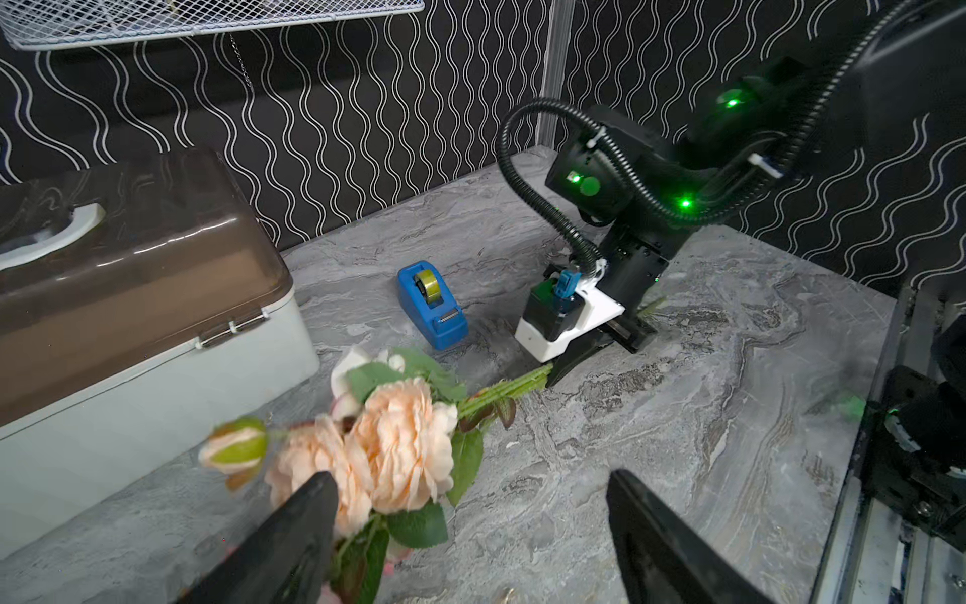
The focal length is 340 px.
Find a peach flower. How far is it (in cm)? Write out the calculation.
Location: (404, 429)
Edge pixels: (367, 459), (455, 425)
Size in the image = sqrt((455 - 367)^2 + (459 - 425)^2) = 94 px
Actual size ≈ 5.3 cm
Depth = focal length * actual size / size in the image = 340 * 5.3 / 94 = 19.2 cm
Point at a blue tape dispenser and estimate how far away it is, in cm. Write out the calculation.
Location: (430, 307)
Edge pixels: (406, 267), (454, 344)
Size in the image = sqrt((454 - 406)^2 + (344 - 267)^2) = 91 px
Actual size ≈ 11.6 cm
Depth = focal length * actual size / size in the image = 340 * 11.6 / 91 = 43.3 cm
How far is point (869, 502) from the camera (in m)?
0.323
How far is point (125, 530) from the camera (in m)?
0.297
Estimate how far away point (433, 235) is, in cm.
57.7
